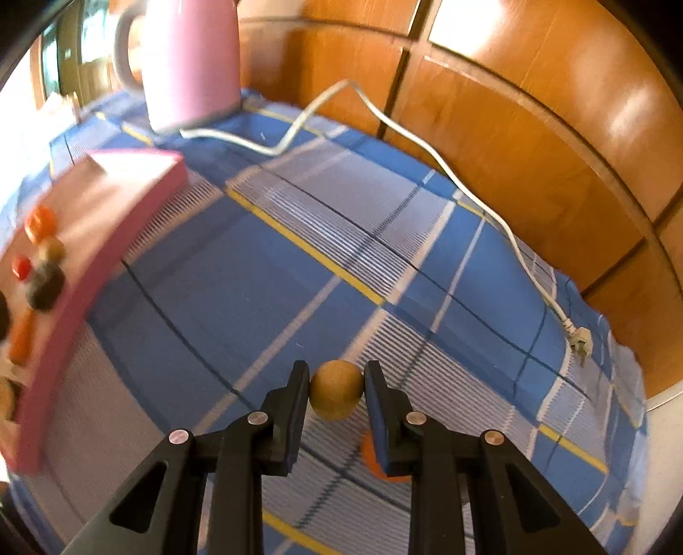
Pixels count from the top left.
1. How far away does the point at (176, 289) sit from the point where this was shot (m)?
0.155 meters
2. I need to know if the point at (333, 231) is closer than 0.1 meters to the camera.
no
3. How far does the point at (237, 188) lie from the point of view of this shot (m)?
0.210 meters
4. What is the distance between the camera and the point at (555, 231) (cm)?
24.6 centimeters
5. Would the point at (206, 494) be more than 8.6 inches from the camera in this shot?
no
